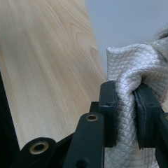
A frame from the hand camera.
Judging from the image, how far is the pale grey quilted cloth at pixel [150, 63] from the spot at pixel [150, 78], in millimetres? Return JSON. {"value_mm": 11}
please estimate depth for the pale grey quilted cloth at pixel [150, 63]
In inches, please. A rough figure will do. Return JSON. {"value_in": 3}
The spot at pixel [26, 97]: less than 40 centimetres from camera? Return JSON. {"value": true}
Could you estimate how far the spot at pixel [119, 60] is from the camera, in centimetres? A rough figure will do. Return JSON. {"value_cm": 9}
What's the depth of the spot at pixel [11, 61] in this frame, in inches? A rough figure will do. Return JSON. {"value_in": 10}
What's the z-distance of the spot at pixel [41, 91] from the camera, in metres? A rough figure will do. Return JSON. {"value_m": 0.21}
